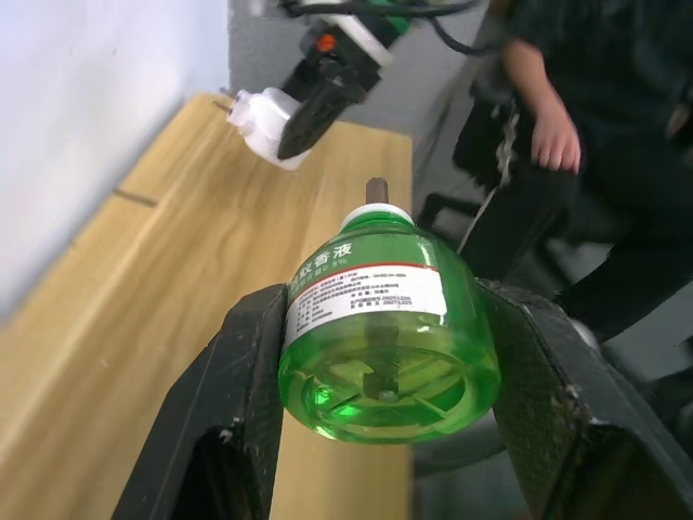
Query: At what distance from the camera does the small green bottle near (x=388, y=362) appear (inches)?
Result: 2.8 in
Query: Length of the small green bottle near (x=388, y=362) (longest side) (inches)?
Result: 2.1 in
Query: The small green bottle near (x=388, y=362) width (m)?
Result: 0.037 m
